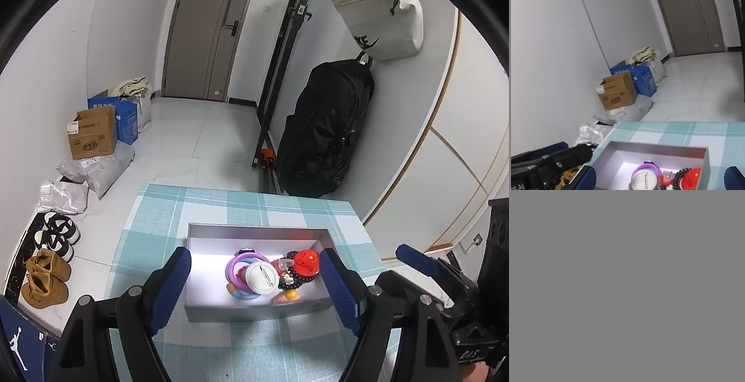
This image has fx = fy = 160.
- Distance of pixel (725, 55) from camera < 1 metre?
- No
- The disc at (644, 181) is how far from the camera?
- Approximately 0.22 metres
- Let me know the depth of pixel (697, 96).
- Approximately 1.26 metres
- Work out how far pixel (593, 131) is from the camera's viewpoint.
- Approximately 1.13 metres
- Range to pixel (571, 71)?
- Approximately 1.19 metres
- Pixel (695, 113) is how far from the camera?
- Approximately 1.07 metres
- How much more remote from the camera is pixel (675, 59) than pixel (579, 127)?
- Approximately 1.26 metres
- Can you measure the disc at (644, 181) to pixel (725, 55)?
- Approximately 2.30 metres
